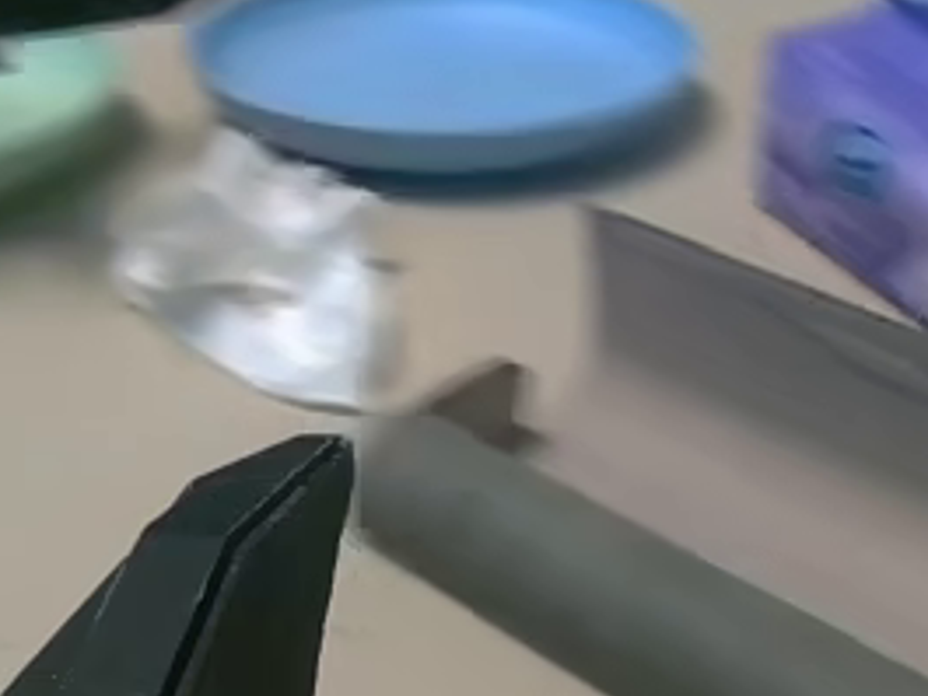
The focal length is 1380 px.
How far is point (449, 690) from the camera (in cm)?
26.3
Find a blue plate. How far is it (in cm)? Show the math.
Position in the image: (379, 64)
Edge pixels: (201, 68), (691, 68)
Size in pixels = 691 − 201 = 490 px
True size ≈ 17.9 cm
Depth = focal length × true size / size in pixels = 1380 × 17.9 / 490 = 50.4 cm
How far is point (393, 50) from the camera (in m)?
0.55
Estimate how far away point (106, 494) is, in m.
0.31
